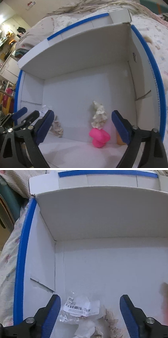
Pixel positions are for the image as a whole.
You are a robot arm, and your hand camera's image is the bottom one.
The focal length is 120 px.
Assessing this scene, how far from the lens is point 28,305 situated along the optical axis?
0.350 ft

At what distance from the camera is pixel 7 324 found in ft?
0.599

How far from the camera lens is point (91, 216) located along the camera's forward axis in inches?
7.52

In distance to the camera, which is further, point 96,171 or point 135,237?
point 96,171

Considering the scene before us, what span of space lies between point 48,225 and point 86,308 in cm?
15.1

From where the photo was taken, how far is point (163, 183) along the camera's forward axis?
292mm

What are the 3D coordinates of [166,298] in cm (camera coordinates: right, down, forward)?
(15.9, 8.3, 18.0)

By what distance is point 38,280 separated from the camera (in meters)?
0.145

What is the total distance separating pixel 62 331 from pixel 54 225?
185 mm

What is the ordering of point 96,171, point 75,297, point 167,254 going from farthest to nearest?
point 96,171 → point 167,254 → point 75,297

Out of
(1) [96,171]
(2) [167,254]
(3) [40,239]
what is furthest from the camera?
(1) [96,171]

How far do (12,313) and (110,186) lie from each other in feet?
0.945

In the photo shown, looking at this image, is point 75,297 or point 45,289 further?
point 75,297

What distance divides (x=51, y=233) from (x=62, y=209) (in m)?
0.065

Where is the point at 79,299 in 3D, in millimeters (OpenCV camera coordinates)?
(-8, 73, 186)

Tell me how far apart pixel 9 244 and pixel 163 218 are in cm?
37.8

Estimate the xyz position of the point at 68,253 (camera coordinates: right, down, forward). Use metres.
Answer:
(-0.030, -0.001, 0.238)

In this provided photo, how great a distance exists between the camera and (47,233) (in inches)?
7.91

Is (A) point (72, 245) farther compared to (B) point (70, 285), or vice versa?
(A) point (72, 245)

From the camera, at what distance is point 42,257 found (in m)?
0.169

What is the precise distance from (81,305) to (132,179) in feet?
1.269

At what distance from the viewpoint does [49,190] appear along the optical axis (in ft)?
0.773

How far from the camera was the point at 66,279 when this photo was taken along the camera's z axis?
0.708 ft
